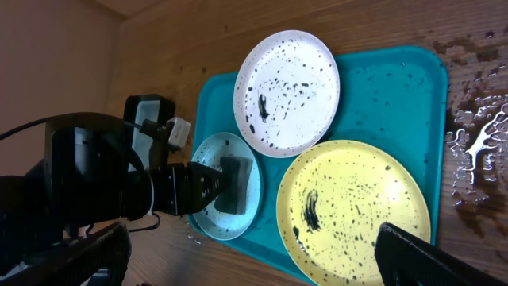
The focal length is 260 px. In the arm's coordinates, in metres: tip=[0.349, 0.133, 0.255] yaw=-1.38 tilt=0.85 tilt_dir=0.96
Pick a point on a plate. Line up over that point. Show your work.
Plate: pixel (286, 86)
Spot straight below the gripper: (391, 198)
Error right in the image ≈ -0.131 m
Error up in the image ≈ 0.161 m
Image right, in the arm's axes = (cos(yaw), sin(yaw)) = (cos(-1.38), sin(-1.38)) = (0.190, -0.982)
Image up, in the arm's axes = (-sin(yaw), cos(yaw)) = (0.982, 0.190)
Move = error right · image right + error up · image up = -0.131 · (0.190, -0.982) + 0.161 · (0.982, 0.190) = (0.133, 0.159) m
Goal = tip + move = (0.349, 0.133) + (0.133, 0.159) = (0.482, 0.292) m
Distance to move = √(0.133² + 0.159²) = 0.207 m
Lined up already (within 0.02 m)? 0.207 ≥ 0.02, so no
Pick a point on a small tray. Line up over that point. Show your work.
Small tray: pixel (390, 116)
Spot straight below the gripper: (391, 198)
Error right in the image ≈ 0.005 m
Error up in the image ≈ 0.096 m
Image right, in the arm's axes = (cos(yaw), sin(yaw)) = (cos(-1.38), sin(-1.38)) = (0.190, -0.982)
Image up, in the arm's axes = (-sin(yaw), cos(yaw)) = (0.982, 0.190)
Move = error right · image right + error up · image up = 0.005 · (0.190, -0.982) + 0.096 · (0.982, 0.190) = (0.095, 0.013) m
Goal = tip + move = (0.349, 0.133) + (0.095, 0.013) = (0.444, 0.146) m
Distance to move = √(0.095² + 0.013²) = 0.096 m
Lined up already (within 0.02 m)? 0.096 ≥ 0.02, so no
